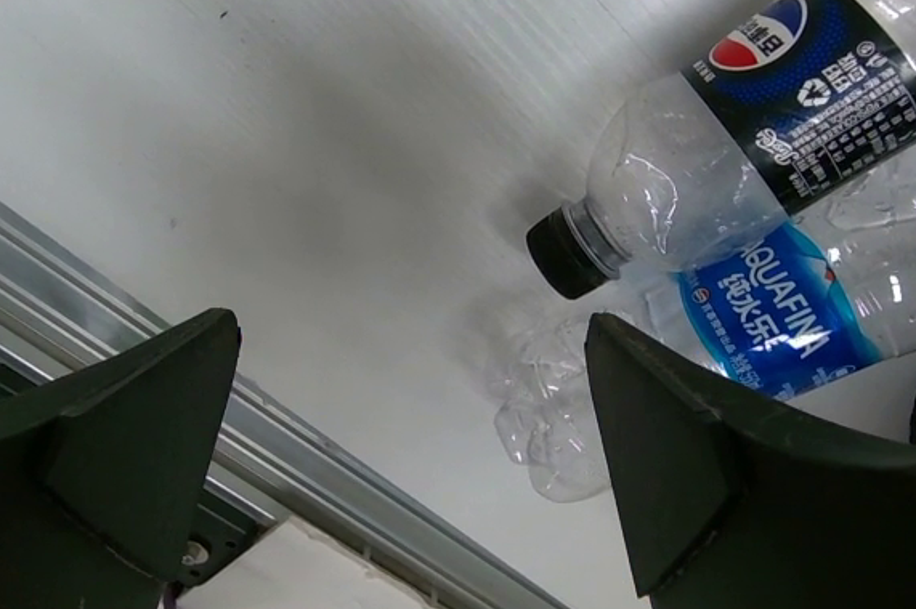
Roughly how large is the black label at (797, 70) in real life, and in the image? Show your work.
Real size ≈ 5.1 cm
Opposite edges: (756, 15), (870, 166)
Size in pixels = √((870 − 756)² + (166 − 15)²) = 189 px
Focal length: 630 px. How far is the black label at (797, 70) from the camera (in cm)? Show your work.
Distance from the camera = focal length × real size ÷ size in pixels = 630 × 5.1 ÷ 189 = 17.0 cm
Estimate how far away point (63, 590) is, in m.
0.082
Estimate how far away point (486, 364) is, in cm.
27.9
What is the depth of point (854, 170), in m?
0.168
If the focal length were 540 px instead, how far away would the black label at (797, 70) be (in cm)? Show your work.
Distance from the camera = focal length × real size ÷ size in pixels = 540 × 5.1 ÷ 189 = 14.6 cm
